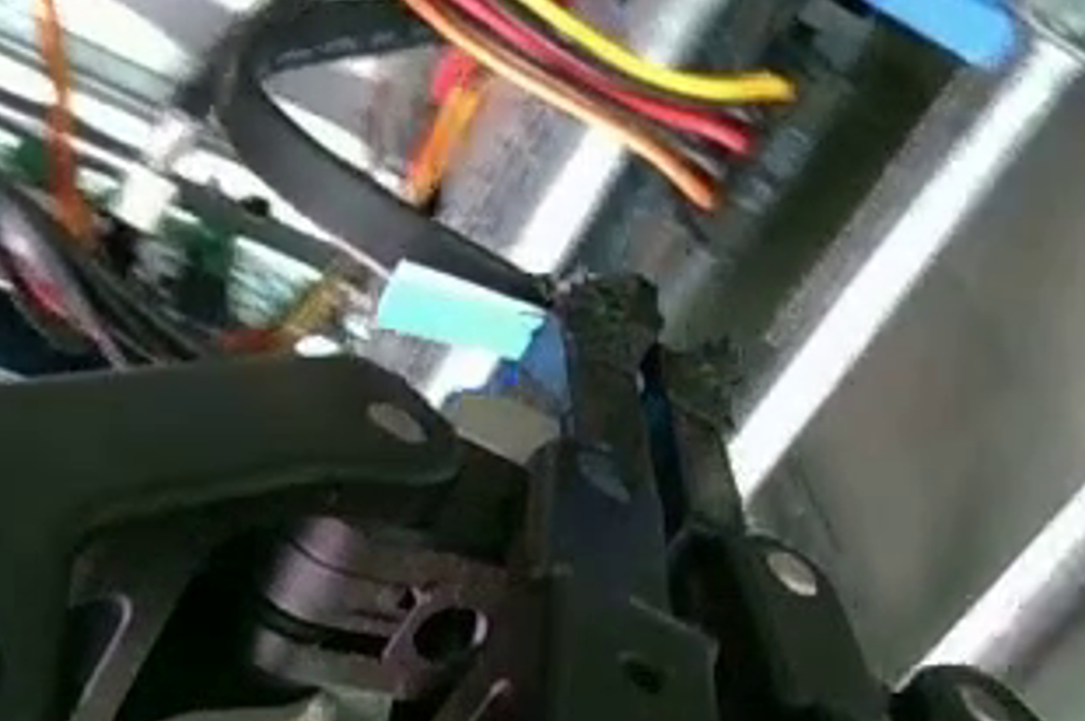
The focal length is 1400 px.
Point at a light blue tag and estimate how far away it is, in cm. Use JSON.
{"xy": [453, 309], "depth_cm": 14.6}
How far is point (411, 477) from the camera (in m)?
0.107
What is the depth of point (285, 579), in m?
0.107
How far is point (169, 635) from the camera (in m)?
0.105
